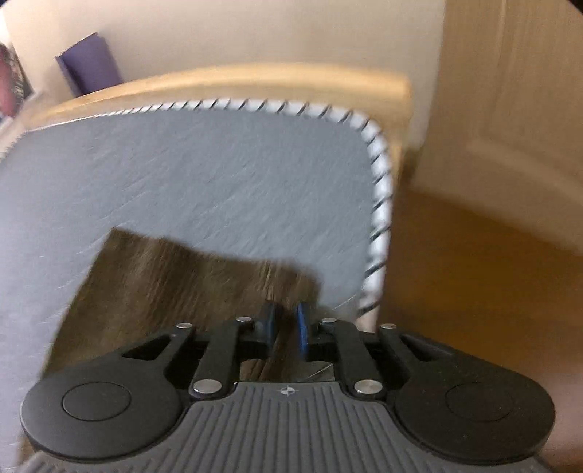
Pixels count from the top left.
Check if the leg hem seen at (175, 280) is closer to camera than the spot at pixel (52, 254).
Yes.
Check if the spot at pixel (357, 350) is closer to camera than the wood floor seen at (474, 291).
Yes.
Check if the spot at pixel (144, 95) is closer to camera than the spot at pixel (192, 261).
No.
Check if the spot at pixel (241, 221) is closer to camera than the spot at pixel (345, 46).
Yes.
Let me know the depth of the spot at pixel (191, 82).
401mm.
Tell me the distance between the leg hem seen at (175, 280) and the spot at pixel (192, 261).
19mm.
